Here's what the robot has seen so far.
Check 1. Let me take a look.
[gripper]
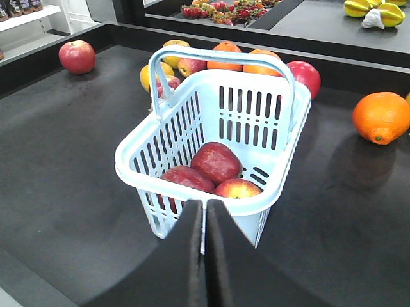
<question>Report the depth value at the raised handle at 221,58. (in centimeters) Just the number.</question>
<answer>35.8</answer>
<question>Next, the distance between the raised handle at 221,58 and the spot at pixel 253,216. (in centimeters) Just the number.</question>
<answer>18.2</answer>
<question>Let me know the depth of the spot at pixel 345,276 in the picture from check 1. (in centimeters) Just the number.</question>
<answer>40.1</answer>
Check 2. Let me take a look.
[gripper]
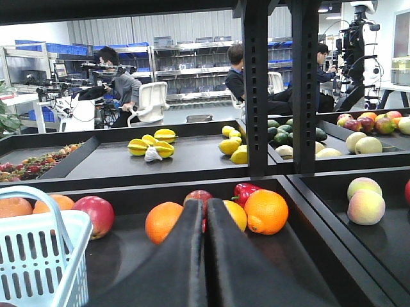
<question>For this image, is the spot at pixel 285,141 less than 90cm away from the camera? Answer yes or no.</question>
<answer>no</answer>
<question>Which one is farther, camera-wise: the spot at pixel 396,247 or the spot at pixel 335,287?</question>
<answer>spot at pixel 396,247</answer>
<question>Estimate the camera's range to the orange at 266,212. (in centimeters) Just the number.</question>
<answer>67.1</answer>
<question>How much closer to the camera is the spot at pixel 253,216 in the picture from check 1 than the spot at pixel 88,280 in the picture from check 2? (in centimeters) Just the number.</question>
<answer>24.1</answer>
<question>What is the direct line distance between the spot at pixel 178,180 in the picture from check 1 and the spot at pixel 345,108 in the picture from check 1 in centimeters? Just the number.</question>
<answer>46.1</answer>
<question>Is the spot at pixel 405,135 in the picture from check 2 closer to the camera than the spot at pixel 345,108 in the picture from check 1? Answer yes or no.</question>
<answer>no</answer>
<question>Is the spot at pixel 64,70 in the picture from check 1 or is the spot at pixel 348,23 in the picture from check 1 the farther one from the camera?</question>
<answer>spot at pixel 348,23 in the picture from check 1</answer>
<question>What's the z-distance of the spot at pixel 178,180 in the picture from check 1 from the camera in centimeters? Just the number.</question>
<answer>44.2</answer>
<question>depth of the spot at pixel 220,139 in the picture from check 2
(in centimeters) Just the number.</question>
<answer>153.1</answer>
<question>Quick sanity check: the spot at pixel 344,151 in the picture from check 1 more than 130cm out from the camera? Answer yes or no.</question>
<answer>no</answer>
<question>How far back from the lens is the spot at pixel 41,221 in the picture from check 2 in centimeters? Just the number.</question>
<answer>50.6</answer>
